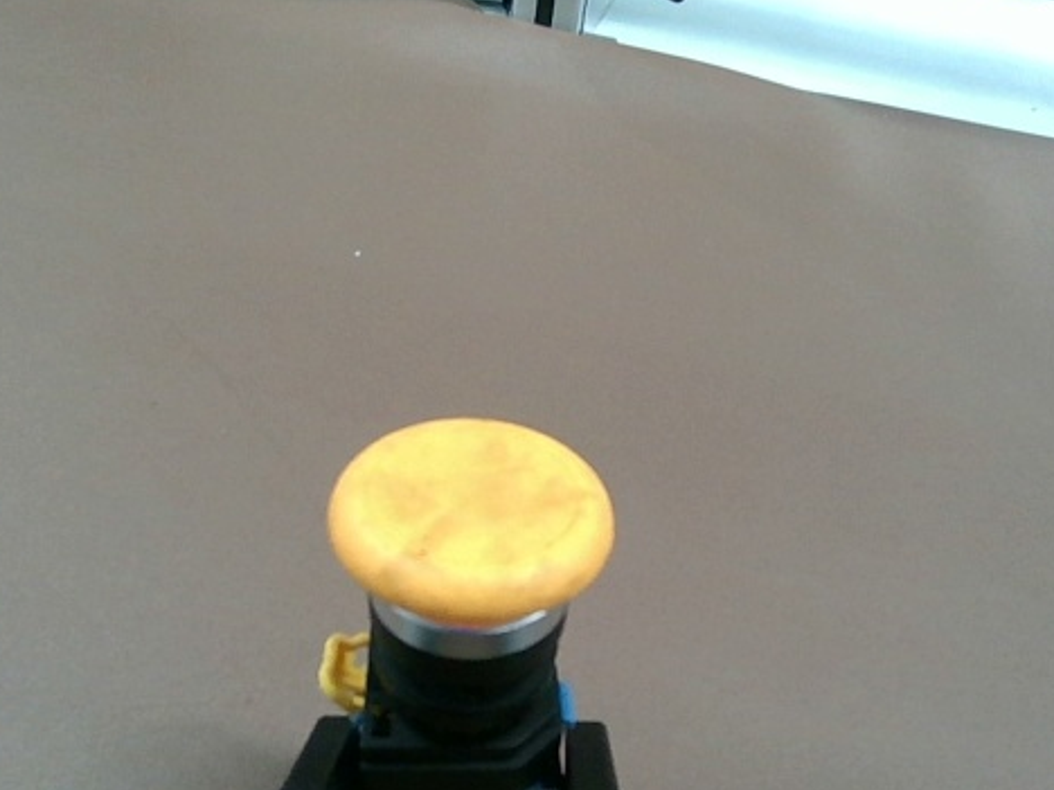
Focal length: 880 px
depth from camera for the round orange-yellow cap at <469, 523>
112 mm
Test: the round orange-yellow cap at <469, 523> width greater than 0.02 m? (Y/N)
Y
